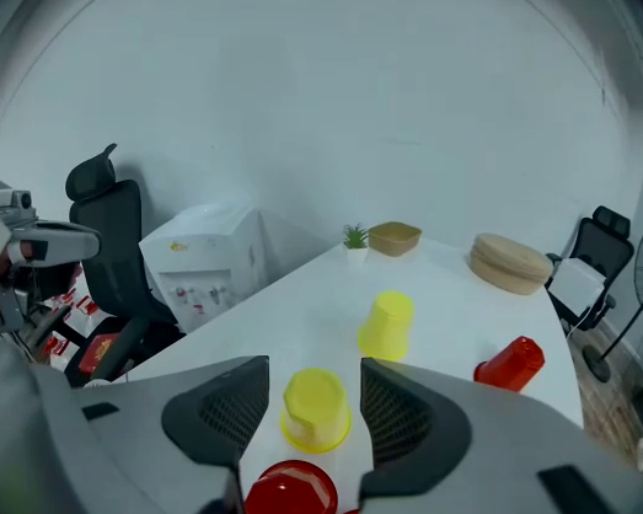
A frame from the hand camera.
<question>Let me know the depth of the small plant at <353, 237>. Answer in inches.</question>
<answer>16.8</answer>
<question>distance camera the table at <306, 311>
Answer in inches.</question>
<answer>12.1</answer>
<question>Camera-to-cups at <316, 408> range? Answer in inches.</question>
<answer>4.4</answer>
<question>What's the distance from my viewpoint to point <193, 150>? Answer in inches.</question>
<answer>21.7</answer>
<question>how far is it the small plant at <353, 237> to the cups at <316, 408>
Answer in inches.</question>
<answer>14.2</answer>
<question>What distance is point <472, 284> from the camera at? Answer in inches.</question>
<answer>14.4</answer>
<question>Which one is more distant from the lens: point <380, 407> or point <226, 233>?</question>
<answer>point <226, 233></answer>
<question>does point <339, 225> sit further than 10 in away from the lens</question>
<answer>yep</answer>
